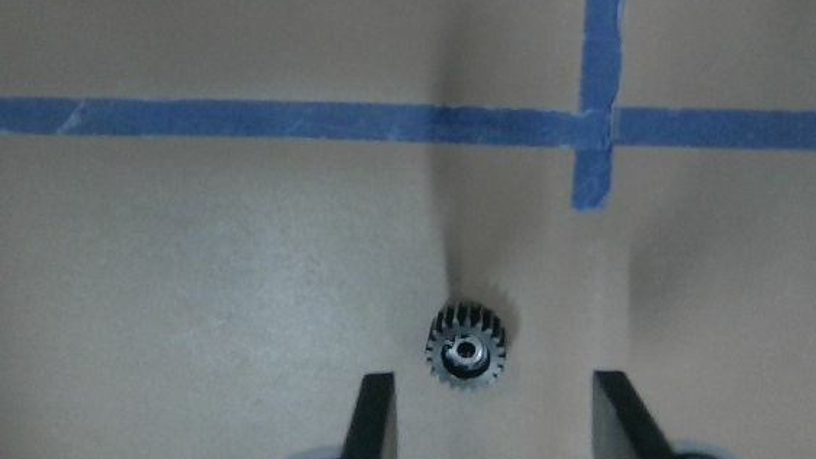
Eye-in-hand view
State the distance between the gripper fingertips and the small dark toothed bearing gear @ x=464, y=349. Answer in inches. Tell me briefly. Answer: 1.1 inches away.
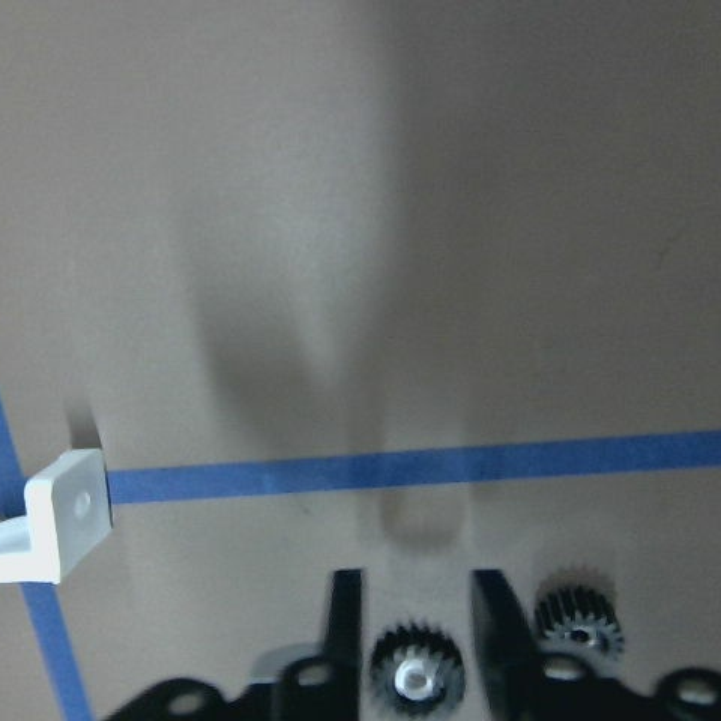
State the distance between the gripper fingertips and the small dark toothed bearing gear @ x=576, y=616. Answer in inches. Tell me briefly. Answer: 1.9 inches away.
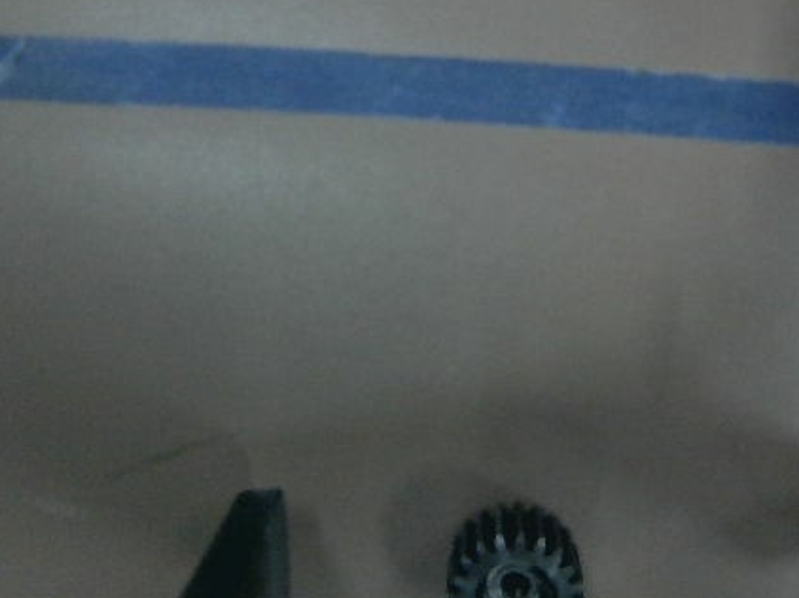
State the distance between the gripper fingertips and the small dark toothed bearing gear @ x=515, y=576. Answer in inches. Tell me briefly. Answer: 0.7 inches away.
